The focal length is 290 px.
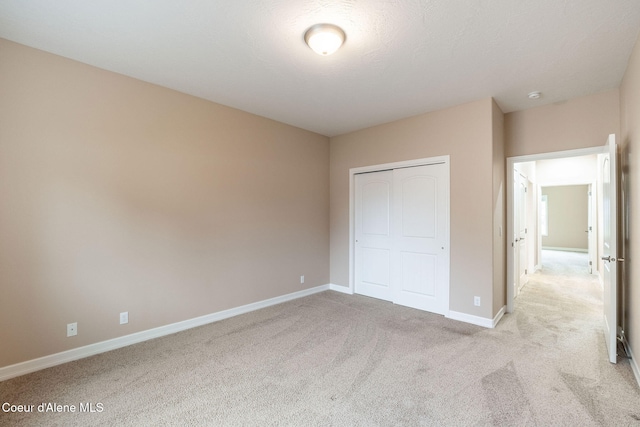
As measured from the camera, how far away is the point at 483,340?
3012mm

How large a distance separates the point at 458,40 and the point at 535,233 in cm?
589

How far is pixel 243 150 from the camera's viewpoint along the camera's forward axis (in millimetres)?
3883

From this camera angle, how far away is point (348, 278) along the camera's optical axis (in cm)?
489

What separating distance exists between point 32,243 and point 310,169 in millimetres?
3453

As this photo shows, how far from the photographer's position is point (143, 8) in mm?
1966

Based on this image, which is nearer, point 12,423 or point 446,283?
point 12,423

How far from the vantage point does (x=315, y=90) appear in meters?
3.23

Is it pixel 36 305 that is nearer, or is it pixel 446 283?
pixel 36 305

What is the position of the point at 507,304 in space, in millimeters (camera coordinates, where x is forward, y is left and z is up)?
(3848, -2531, -1228)

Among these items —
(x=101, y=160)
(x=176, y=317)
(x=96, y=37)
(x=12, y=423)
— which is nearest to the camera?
(x=12, y=423)

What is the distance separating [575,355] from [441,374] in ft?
4.68

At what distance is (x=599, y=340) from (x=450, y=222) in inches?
73.6

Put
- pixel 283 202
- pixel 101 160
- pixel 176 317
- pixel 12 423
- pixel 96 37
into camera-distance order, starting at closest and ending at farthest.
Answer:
1. pixel 12 423
2. pixel 96 37
3. pixel 101 160
4. pixel 176 317
5. pixel 283 202

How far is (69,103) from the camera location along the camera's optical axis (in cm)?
260

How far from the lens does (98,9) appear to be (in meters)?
1.98

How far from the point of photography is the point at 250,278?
3.94 m

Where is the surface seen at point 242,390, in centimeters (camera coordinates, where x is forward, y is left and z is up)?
(216, 59, -134)

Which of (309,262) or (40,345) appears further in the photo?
(309,262)

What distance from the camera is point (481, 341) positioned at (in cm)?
299

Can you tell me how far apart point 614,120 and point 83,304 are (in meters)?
5.80

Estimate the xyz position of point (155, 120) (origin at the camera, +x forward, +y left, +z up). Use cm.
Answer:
(310, 179, 101)

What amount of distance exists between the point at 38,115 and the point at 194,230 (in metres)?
1.68
